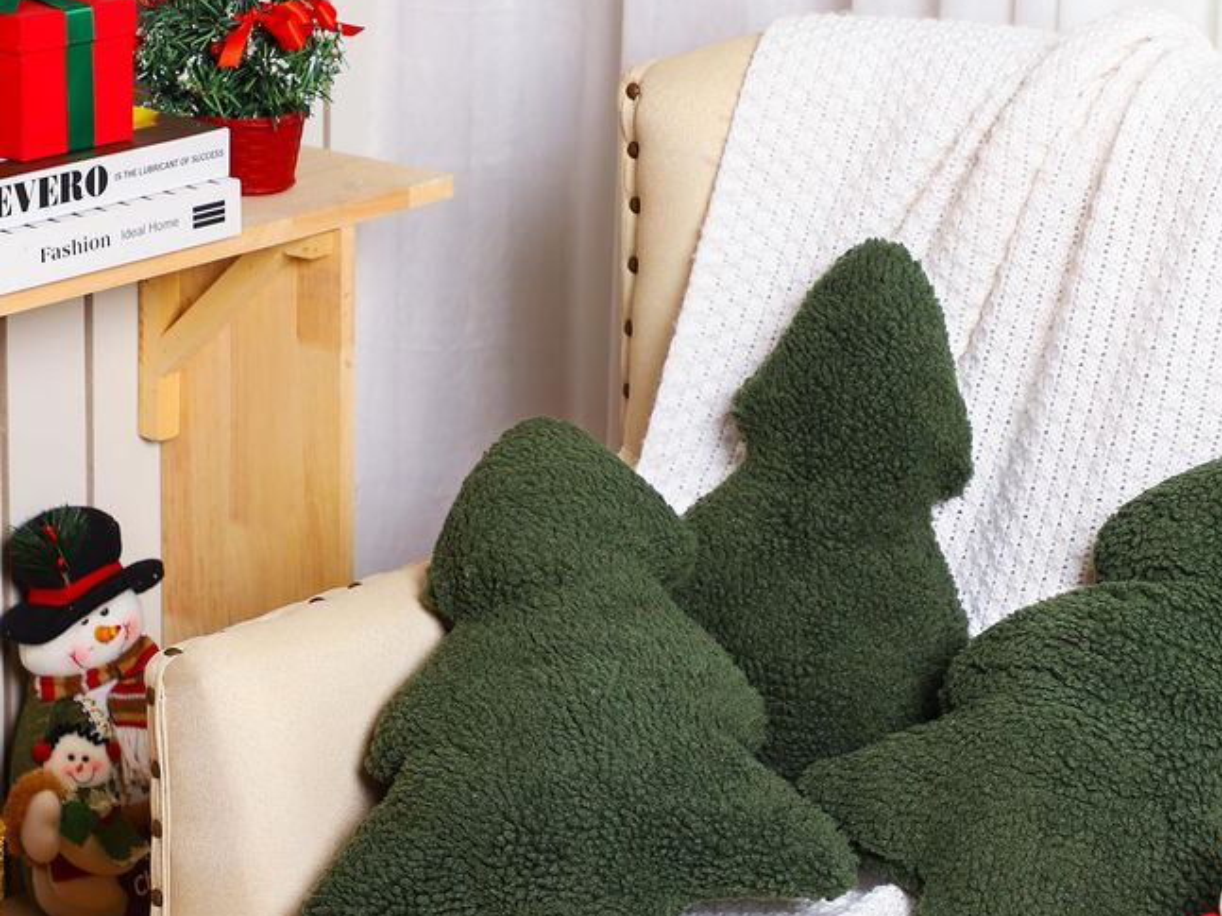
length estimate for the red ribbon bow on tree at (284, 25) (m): 0.11
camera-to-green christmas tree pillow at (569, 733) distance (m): 2.57
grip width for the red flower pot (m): 0.07
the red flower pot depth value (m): 2.89
